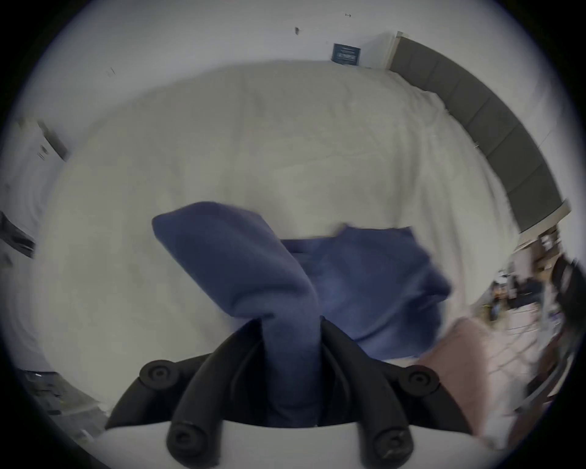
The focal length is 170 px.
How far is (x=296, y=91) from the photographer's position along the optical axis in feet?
1.177

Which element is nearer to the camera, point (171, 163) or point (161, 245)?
point (161, 245)

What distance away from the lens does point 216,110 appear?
1.013 feet

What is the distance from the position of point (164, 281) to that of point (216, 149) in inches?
8.91

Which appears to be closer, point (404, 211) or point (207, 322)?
point (207, 322)

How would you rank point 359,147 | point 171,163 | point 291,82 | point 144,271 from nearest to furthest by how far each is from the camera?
point 144,271
point 171,163
point 359,147
point 291,82

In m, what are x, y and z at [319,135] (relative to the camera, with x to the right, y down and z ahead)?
(0.049, -0.188, 0.288)

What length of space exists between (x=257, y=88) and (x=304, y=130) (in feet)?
0.846

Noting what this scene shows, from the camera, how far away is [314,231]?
22.1 centimetres

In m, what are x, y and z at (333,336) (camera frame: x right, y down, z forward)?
(0.019, 0.049, 0.073)

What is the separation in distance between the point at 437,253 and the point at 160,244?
0.433 m

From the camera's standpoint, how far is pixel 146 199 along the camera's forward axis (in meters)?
0.212

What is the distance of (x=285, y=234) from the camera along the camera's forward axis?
0.709 ft

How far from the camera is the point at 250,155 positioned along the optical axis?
0.838ft

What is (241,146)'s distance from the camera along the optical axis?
263 millimetres

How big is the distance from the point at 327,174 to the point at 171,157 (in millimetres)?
284

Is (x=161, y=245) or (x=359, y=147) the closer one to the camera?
(x=161, y=245)

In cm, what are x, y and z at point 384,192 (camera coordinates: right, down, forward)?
(15.1, -7.0, 25.7)

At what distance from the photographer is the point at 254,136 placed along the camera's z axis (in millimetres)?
274

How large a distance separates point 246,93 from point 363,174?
37.6 centimetres

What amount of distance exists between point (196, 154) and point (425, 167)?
18.53 inches

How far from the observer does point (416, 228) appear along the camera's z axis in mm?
243

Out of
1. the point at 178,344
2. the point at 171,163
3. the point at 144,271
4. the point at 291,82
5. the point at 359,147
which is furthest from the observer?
the point at 291,82
